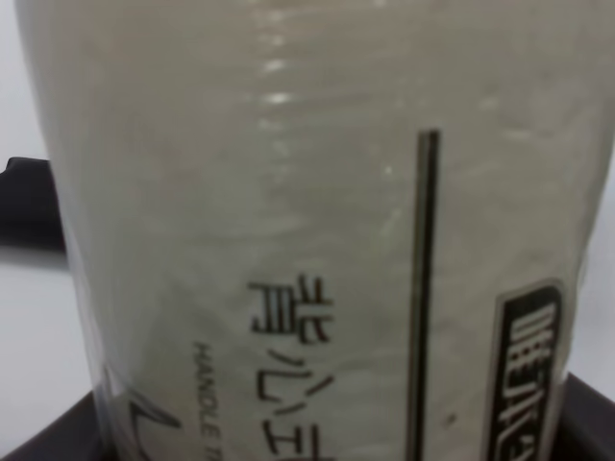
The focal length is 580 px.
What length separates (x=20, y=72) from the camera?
49.6 centimetres

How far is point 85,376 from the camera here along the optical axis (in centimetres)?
38.7

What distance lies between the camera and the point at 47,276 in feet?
1.378

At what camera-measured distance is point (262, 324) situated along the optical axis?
4.9cm

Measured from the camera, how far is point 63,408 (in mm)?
382

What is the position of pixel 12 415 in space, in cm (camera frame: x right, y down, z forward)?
(-19.4, 12.0, 38.5)

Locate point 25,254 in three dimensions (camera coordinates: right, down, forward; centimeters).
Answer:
(-20.7, 1.6, 42.9)

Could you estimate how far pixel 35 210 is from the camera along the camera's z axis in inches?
15.59

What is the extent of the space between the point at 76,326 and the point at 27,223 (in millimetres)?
77

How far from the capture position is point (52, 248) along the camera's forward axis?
1.374ft

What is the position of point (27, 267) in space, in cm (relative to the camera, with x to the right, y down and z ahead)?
(-20.3, 2.6, 42.5)

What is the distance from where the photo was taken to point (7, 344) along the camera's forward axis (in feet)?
1.329

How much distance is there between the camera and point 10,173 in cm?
42.7
